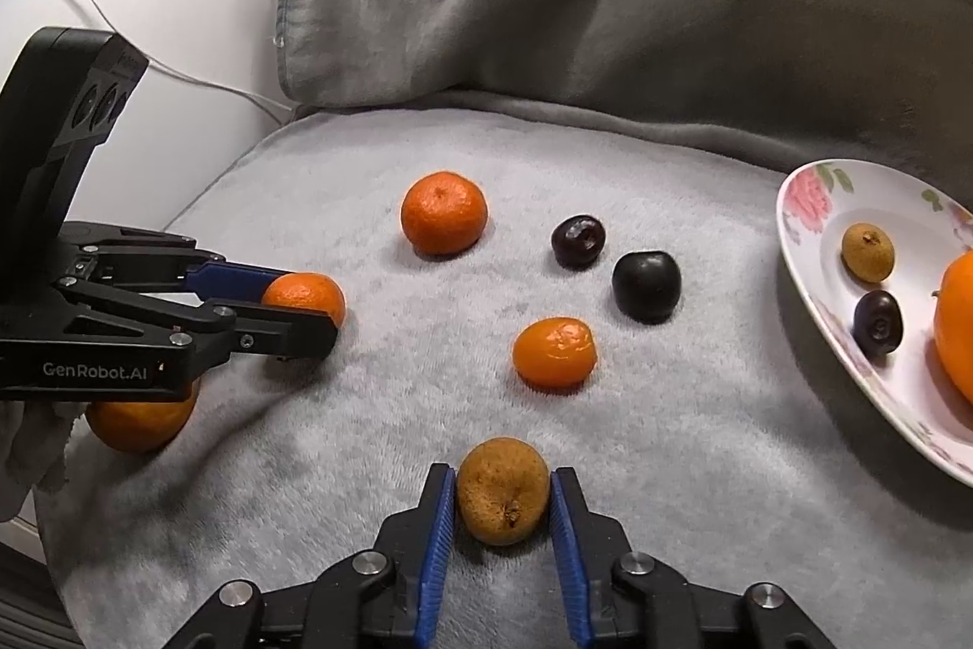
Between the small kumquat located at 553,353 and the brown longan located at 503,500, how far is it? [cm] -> 5.2 centimeters
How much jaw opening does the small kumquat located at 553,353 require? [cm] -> 2.8 centimeters
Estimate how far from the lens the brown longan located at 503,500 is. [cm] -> 10.9 centimeters
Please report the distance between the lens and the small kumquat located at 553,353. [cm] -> 14.0 centimeters
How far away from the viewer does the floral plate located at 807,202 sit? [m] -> 0.148 meters
